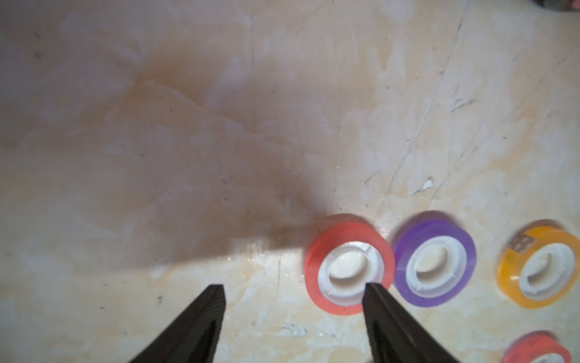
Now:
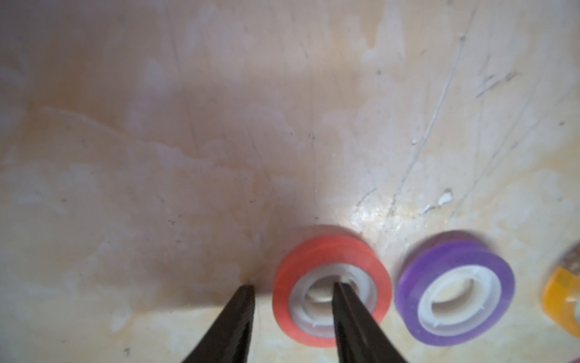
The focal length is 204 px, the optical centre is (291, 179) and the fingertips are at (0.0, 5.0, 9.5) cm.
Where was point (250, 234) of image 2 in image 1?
[283, 198]
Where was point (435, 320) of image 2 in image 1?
[419, 284]
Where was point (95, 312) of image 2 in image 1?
[141, 258]
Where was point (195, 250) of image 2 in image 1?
[238, 207]
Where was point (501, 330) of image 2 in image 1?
[467, 302]
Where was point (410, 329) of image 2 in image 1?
[400, 290]
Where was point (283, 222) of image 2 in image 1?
[310, 190]
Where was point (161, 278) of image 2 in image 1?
[205, 231]
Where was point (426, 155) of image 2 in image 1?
[415, 149]
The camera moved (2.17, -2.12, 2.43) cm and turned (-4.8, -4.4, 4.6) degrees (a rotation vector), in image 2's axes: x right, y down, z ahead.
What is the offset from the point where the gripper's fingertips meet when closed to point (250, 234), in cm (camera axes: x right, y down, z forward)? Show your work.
Same point in image 1: (283, 198)
Lens distortion: small
With the camera's turn undone = (283, 198) rotated by (4.8, 4.4, -4.6) degrees = (300, 181)
Parallax in y = 181 − 234 = -53 px
Pixels from centre = 181 − 179 = 2 px
Depth = (focal length × move down − pixels from centre × move ahead) ÷ parallax = (204 × (-2.12) − 2 × 2.43) ÷ (-53) = (-432.48 − 4.86) ÷ (-53) = -437.34 ÷ (-53) = 8.3 cm
Right of the camera = (x − centre x) × depth ÷ focal length = (250 − 291) × 8.3 ÷ 204 = -1.7 cm
Down from the camera = (y − centre y) × depth ÷ focal length = (234 − 179) × 8.3 ÷ 204 = 2.2 cm
Offset = (right, down, depth) − fingertips = (-1.7, 2.2, 8.3) − (0.0, 5.0, 9.5) = (-1.7, -2.8, -1.2) cm
If I closed now, would that point be between the fingertips? no
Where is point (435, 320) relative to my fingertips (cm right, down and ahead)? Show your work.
Same point in image 1: (419, 284)
Lens distortion: small
With the camera's turn undone = (419, 284) rotated by (4.8, 4.4, -4.6) degrees = (444, 257)
Parallax in y = 257 − 320 = -63 px
Pixels from centre = 257 − 179 = 78 px
Depth = (focal length × move down − pixels from centre × move ahead) ÷ parallax = (204 × (-2.12) − 78 × 2.43) ÷ (-63) = (-432.48 − 189.54) ÷ (-63) = -622.02 ÷ (-63) = 9.9 cm
Right of the camera ≈ 7.0 cm
Down from the camera ≈ 6.4 cm
Offset = (right, down, depth) − fingertips = (7.0, 6.4, 9.9) − (0.0, 5.0, 9.5) = (7.0, 1.4, 0.4) cm
If I closed now, would that point be between the fingertips? no
